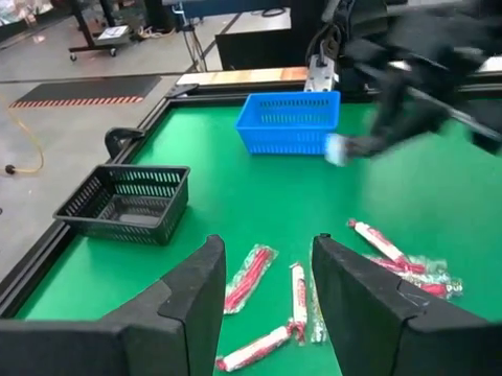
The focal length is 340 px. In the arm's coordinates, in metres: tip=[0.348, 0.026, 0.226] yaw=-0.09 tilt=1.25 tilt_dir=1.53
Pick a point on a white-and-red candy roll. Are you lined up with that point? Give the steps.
White-and-red candy roll: pixel (300, 313)
Going straight down, the gripper lands: below the picture
Gap right in the picture ≈ 0.018 m
Gap up in the picture ≈ 0.106 m
Picture right, in the arm's axes = (cos(yaw), sin(yaw)) = (cos(-0.09), sin(-0.09)) = (0.996, -0.090)
Picture up, in the arm's axes = (-sin(yaw), cos(yaw)) = (0.090, 0.996)
Move = gap right × picture right + gap up × picture up = 0.018 × (0.996, -0.090) + 0.106 × (0.090, 0.996) = (0.027, 0.104) m
Target = tip + move = (0.348, 0.026) + (0.027, 0.104) = (0.375, 0.130) m
Distance to move = √(0.027² + 0.104²) = 0.107 m
Lined up (within 0.02 m)? 0.107 ≥ 0.02, so no
